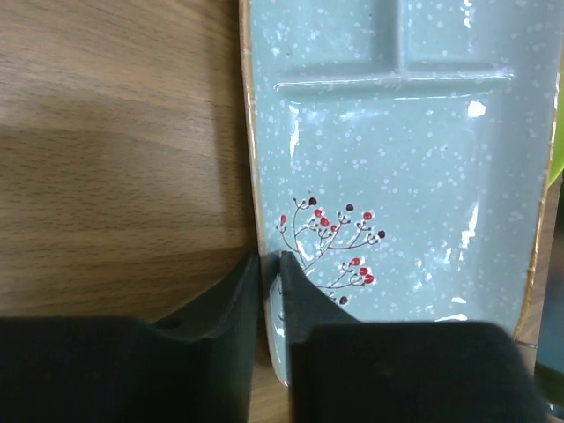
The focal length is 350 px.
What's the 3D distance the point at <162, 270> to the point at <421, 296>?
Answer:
Approx. 5.6 in.
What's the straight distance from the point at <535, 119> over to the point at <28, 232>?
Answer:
Approx. 9.9 in.
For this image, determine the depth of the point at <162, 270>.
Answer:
Approx. 5.3 in.
